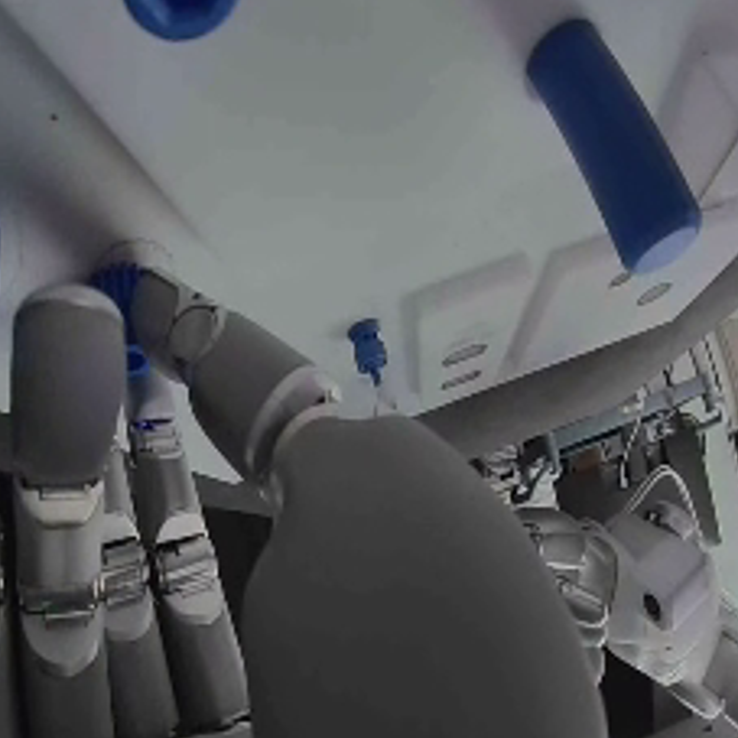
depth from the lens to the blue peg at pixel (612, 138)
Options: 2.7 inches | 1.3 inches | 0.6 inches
2.7 inches
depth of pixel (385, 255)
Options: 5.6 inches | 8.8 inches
5.6 inches
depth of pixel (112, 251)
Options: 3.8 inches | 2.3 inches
3.8 inches
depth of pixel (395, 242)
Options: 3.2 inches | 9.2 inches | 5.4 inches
5.4 inches
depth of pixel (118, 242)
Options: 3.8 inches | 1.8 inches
3.8 inches
